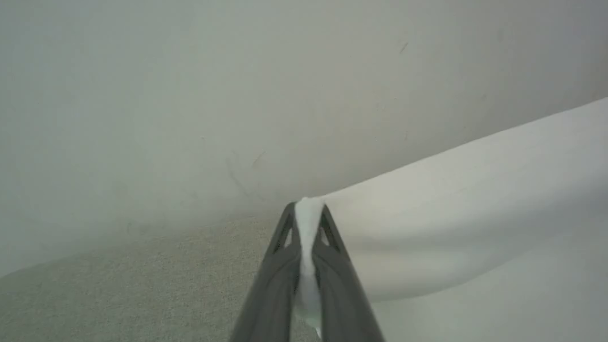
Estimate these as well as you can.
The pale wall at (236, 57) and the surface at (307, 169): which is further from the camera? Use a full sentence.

In terms of distance to the camera, between the pale wall at (236, 57) and the surface at (307, 169) the larger belongs to the surface at (307, 169).

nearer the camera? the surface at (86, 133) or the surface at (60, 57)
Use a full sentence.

Of the surface at (86, 133) and the surface at (60, 57), the lower depth value goes to the surface at (60, 57).

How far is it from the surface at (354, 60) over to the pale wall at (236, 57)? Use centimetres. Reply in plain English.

Straight-line distance, the surface at (354, 60) to the pale wall at (236, 57): 13.7 centimetres.

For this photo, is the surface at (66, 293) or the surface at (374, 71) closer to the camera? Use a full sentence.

Of the surface at (374, 71) and the surface at (66, 293), the one nearer the lens is the surface at (66, 293).

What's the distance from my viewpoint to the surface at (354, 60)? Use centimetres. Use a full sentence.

From the viewpoint of this photo, the surface at (354, 60) is 33.4 centimetres away.

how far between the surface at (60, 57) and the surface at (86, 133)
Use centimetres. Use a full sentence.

The direct distance between the surface at (60, 57) and the surface at (86, 133) works out to 8.5 centimetres.

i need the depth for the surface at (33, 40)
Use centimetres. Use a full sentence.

The distance from the camera to the surface at (33, 40) comes out to 25.8 centimetres.

